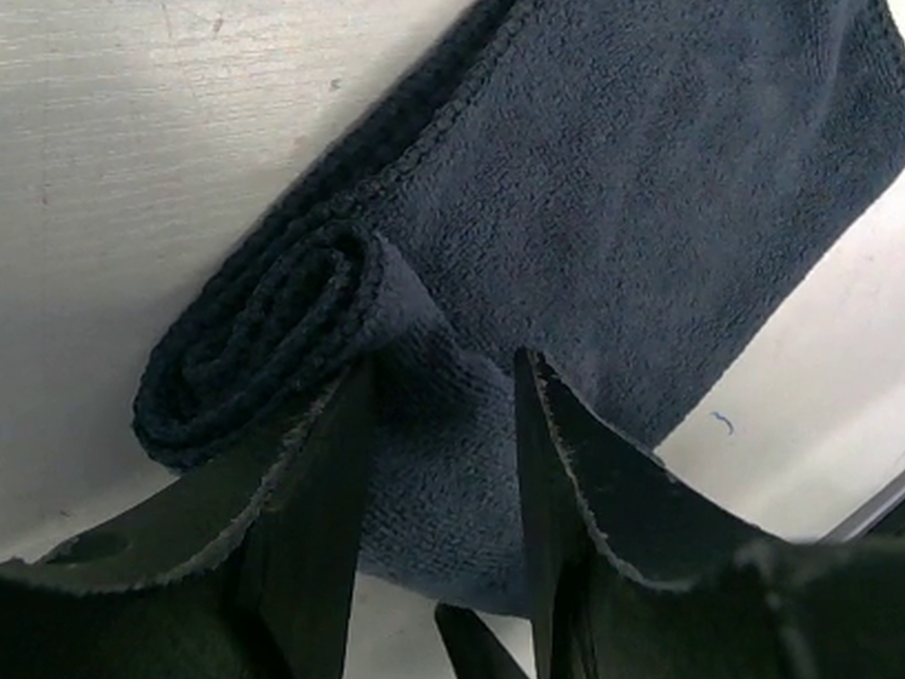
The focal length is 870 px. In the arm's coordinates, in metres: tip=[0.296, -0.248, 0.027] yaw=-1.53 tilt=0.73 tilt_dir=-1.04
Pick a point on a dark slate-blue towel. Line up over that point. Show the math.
Dark slate-blue towel: at (633, 147)
Spot straight below the gripper: (426, 343)
Gap right in the image ≈ 0.059 m
Gap up in the image ≈ 0.018 m
Image right, in the arm's axes = (cos(yaw), sin(yaw)) = (cos(-1.53), sin(-1.53)) = (0.041, -0.999)
Image up, in the arm's axes = (-sin(yaw), cos(yaw)) = (0.999, 0.041)
Move = gap right · image right + gap up · image up = 0.059 · (0.041, -0.999) + 0.018 · (0.999, 0.041) = (0.020, -0.058) m
Target = tip + move = (0.296, -0.248) + (0.020, -0.058) = (0.316, -0.306) m
Distance to move = √(0.020² + (-0.058)²) = 0.061 m
Lined up already (within 0.02 m)? 0.061 ≥ 0.02, so no
